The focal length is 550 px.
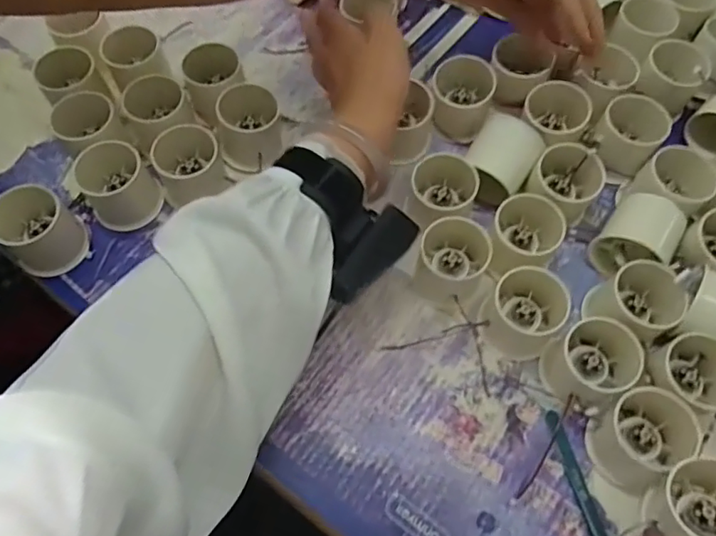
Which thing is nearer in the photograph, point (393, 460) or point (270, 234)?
point (270, 234)

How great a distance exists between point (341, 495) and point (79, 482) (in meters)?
0.195

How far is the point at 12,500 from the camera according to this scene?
0.194 metres

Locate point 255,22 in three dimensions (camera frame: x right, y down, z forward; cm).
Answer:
(-10.4, -24.8, 55.5)

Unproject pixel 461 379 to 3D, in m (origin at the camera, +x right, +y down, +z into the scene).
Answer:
(0.076, 0.082, 0.403)

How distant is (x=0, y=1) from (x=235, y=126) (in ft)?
0.559

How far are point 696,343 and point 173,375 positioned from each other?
35.5cm

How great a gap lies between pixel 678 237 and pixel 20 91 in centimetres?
57.2

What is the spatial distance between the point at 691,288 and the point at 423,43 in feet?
1.058

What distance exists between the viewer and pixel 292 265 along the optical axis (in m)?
0.316

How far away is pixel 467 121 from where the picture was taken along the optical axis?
0.480 m

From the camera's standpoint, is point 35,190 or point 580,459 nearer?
point 580,459

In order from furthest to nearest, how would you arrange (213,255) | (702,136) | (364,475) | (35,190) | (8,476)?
(702,136) > (35,190) > (364,475) > (213,255) > (8,476)

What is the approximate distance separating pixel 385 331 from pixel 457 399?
72mm

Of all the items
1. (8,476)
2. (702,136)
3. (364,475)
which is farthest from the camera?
(702,136)

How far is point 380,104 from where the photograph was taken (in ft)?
1.243

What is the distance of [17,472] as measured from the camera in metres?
0.200

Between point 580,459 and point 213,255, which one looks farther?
point 580,459

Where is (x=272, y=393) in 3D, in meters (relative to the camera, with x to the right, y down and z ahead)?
(-0.051, 0.075, 0.327)

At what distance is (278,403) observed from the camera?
0.334 metres

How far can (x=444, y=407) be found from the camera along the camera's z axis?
1.293ft

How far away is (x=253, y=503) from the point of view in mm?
482

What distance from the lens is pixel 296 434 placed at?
38.5 cm
